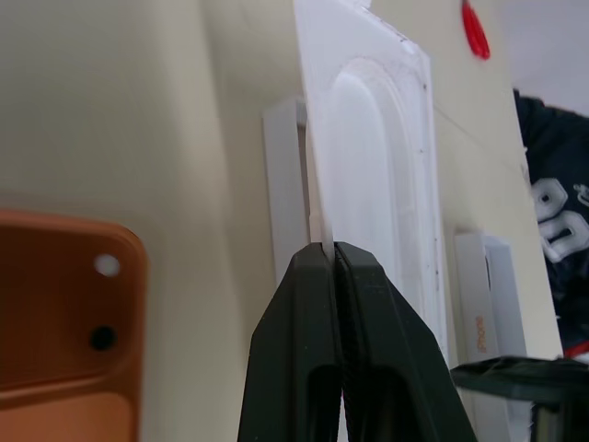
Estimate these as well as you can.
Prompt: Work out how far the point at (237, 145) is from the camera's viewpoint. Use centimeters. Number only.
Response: 17.4

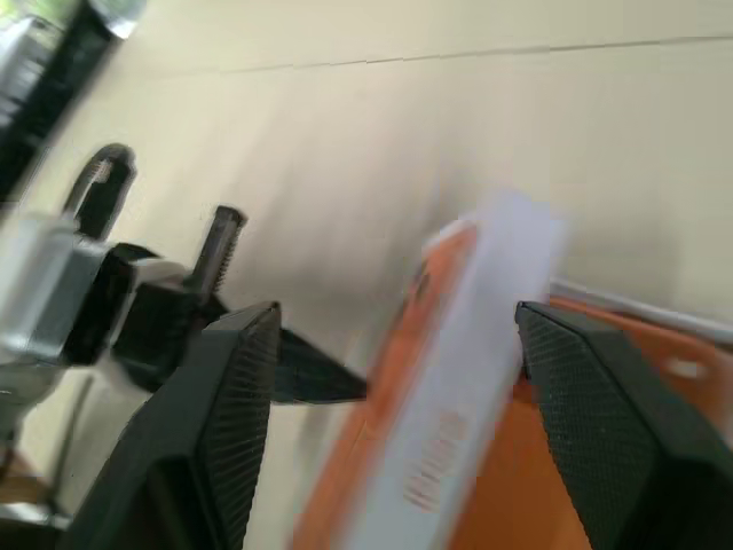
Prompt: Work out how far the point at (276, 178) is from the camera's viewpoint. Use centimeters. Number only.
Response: 36.6

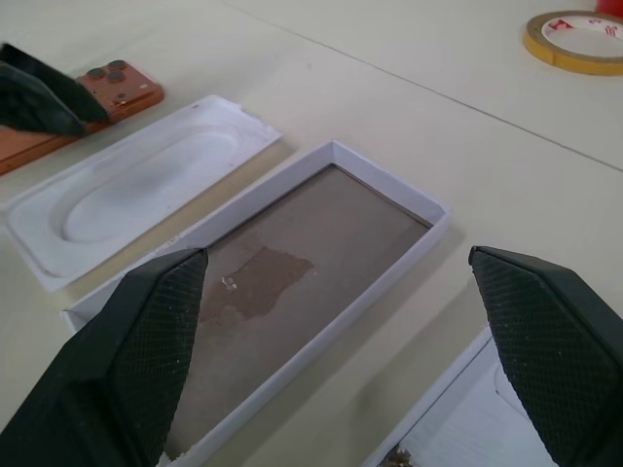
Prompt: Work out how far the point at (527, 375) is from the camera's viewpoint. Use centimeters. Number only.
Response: 7.7

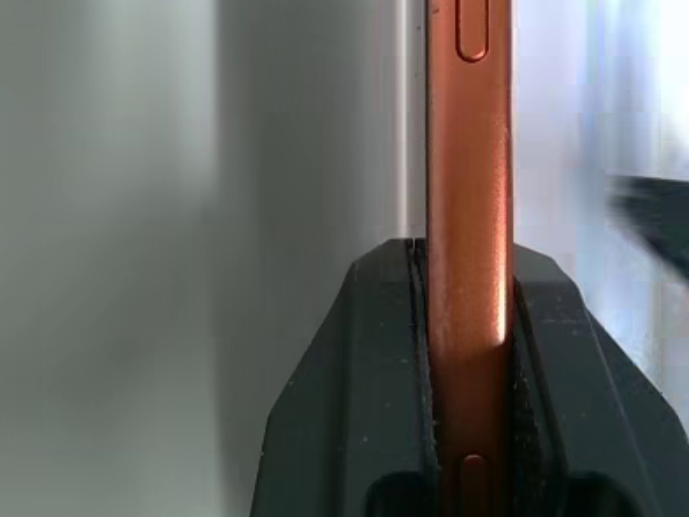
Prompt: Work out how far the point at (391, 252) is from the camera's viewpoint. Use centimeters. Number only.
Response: 8.7

